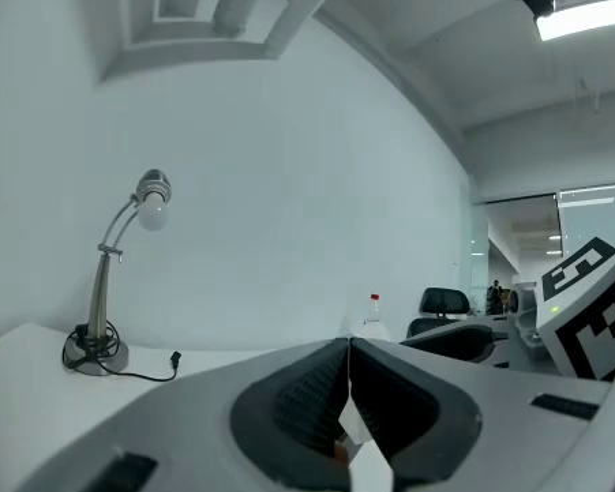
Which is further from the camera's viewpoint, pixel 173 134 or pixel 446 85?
pixel 446 85

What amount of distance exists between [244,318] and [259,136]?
61.4 cm

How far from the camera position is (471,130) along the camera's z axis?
2.06m

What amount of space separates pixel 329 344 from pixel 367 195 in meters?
0.92

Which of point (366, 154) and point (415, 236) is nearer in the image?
point (366, 154)

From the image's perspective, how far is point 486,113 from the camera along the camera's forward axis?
1786mm

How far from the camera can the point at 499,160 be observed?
69.62 inches

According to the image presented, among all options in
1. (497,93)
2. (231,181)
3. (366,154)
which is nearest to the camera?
(231,181)

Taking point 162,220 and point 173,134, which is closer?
point 162,220

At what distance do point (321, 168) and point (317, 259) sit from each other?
14.57 inches

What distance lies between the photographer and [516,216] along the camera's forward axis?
2.99 metres

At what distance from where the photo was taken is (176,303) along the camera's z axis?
0.56 metres

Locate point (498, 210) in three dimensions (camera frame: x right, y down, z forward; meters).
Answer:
(3.736, -0.700, 2.975)

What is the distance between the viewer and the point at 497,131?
1795mm

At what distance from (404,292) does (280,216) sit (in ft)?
2.67

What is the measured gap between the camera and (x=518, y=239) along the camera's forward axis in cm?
355.7

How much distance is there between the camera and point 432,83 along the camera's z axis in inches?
68.18

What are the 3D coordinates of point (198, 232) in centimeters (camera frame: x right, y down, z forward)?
(-32.3, -3.8, 59.3)

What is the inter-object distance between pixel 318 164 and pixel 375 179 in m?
0.34

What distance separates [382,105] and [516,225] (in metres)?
4.97

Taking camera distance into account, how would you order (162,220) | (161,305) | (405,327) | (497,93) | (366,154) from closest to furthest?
(162,220) < (161,305) < (366,154) < (405,327) < (497,93)

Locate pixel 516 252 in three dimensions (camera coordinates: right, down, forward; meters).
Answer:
(5.607, 0.240, 3.872)

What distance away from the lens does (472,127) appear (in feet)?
6.70
